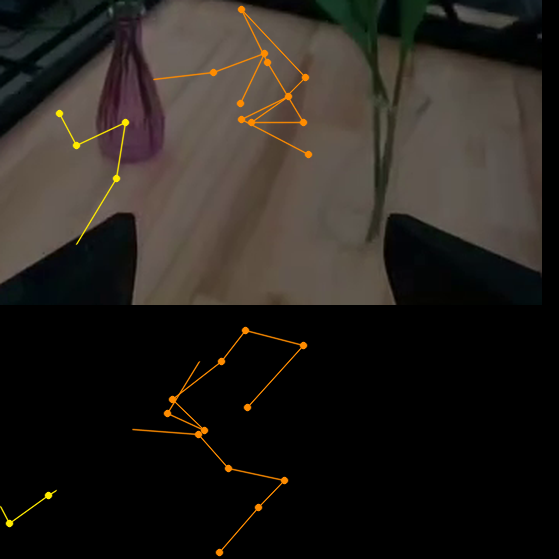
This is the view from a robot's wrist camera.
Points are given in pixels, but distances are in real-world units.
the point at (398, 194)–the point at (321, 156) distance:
87 mm
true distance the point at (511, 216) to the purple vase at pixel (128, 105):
385 mm
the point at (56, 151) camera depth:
486 mm
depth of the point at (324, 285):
410 mm
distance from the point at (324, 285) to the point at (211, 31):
443 mm
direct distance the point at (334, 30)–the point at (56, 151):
465 mm
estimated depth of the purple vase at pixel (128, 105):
464 mm
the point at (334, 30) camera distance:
775 mm
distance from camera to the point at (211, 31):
724 mm
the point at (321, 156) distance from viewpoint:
536 mm
